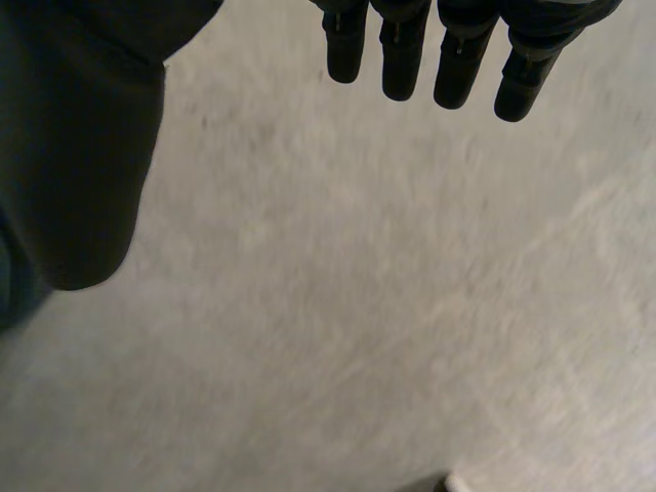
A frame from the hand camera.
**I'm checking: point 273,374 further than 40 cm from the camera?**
yes

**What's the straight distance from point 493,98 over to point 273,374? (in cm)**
62.4 cm

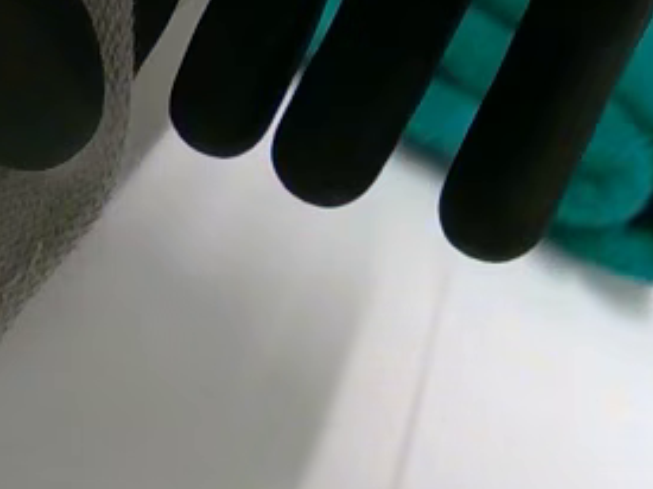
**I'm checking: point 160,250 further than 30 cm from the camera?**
no

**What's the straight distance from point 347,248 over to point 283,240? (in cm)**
2.2 cm

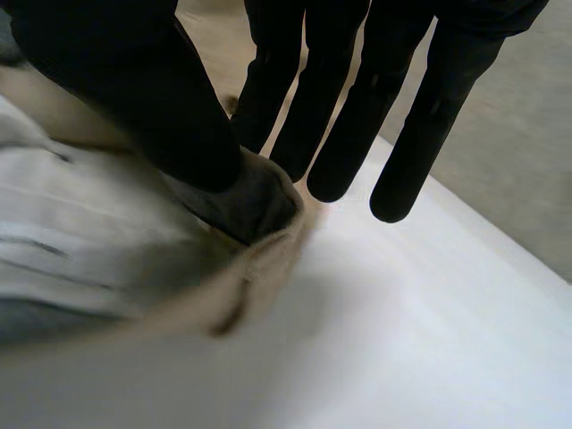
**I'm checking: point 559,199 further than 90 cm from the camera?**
no

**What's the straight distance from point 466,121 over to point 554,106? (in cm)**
12.0 cm

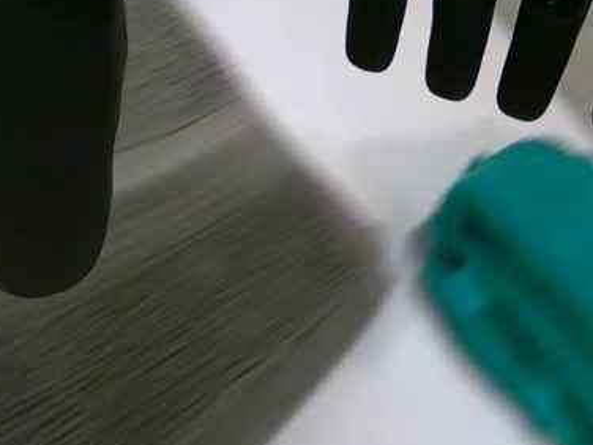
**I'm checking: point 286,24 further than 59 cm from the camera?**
no

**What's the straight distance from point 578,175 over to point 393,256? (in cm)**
14.9 cm

